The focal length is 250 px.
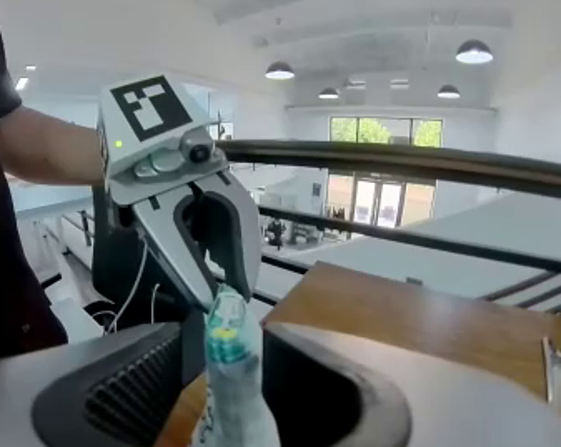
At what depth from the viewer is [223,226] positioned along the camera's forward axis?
20.8 cm

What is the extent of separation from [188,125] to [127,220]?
95mm

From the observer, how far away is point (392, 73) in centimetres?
536.9

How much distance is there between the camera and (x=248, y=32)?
4460 millimetres

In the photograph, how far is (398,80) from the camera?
536.9 centimetres

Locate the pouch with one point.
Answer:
(230, 444)

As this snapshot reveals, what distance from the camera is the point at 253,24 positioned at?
4124mm

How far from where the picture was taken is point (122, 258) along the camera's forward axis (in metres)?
0.737

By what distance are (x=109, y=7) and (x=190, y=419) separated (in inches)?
191.63

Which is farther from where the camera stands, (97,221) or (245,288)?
(97,221)

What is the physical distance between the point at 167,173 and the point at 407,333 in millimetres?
438

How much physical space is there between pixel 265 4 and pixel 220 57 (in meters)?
1.568

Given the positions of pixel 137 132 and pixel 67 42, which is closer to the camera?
pixel 137 132

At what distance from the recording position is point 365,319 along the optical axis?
17.19 inches

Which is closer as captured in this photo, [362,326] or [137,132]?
[137,132]

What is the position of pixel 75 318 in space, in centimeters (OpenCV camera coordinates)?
(-62.0, 32.1, 59.8)

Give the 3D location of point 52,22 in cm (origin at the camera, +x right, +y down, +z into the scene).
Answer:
(-315.6, -293.8, 195.0)

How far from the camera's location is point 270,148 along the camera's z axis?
76.5 cm
